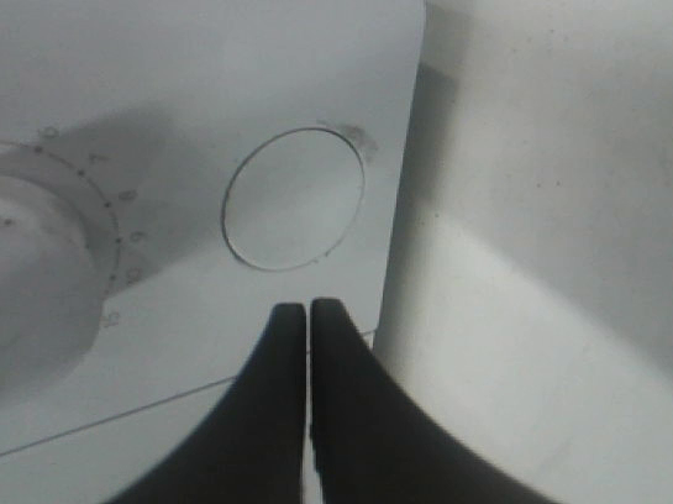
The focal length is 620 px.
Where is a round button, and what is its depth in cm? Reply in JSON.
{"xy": [294, 194], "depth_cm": 13.0}
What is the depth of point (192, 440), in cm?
7.1
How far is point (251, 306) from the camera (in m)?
0.140
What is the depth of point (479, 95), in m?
0.141
